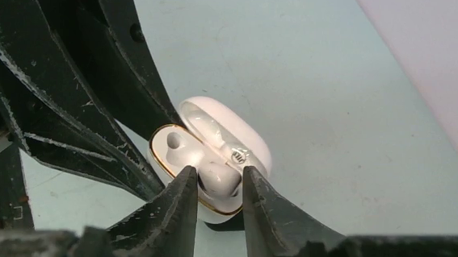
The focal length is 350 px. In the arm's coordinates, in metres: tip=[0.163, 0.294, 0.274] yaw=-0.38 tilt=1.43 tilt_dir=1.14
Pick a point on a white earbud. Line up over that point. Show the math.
White earbud: at (218, 176)
Going straight down, the gripper lands at: (215, 177)
Gap right in the picture ≈ 0.001 m
Gap up in the picture ≈ 0.000 m
Picture right, in the arm's axes = (cos(yaw), sin(yaw)) = (cos(-0.38), sin(-0.38)) = (0.929, -0.371)
Picture up, in the arm's axes = (-sin(yaw), cos(yaw)) = (0.371, 0.929)
Move = gap right * picture right + gap up * picture up = 0.001 * (0.929, -0.371) + 0.000 * (0.371, 0.929) = (0.001, 0.000) m
New position = tip + move = (0.163, 0.294) + (0.001, 0.000) = (0.164, 0.294) m
Length of the move = sqrt(0.001^2 + 0.000^2) = 0.001 m
Lined up to begin with (within 0.02 m)? 0.001 < 0.02, so yes
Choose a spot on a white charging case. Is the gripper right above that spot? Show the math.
White charging case: at (218, 138)
Going straight down, the gripper lands at: (215, 177)
Gap right in the picture ≈ 0.000 m
Gap up in the picture ≈ 0.018 m
Picture right, in the arm's axes = (cos(yaw), sin(yaw)) = (cos(-0.38), sin(-0.38)) = (0.929, -0.371)
Picture up, in the arm's axes = (-sin(yaw), cos(yaw)) = (0.371, 0.929)
Move = gap right * picture right + gap up * picture up = 0.000 * (0.929, -0.371) + 0.018 * (0.371, 0.929) = (0.007, 0.017) m
New position = tip + move = (0.163, 0.294) + (0.007, 0.017) = (0.170, 0.311) m
Length of the move = sqrt(0.007^2 + 0.017^2) = 0.018 m
Lined up (within 0.02 m)? 0.018 < 0.02, so yes
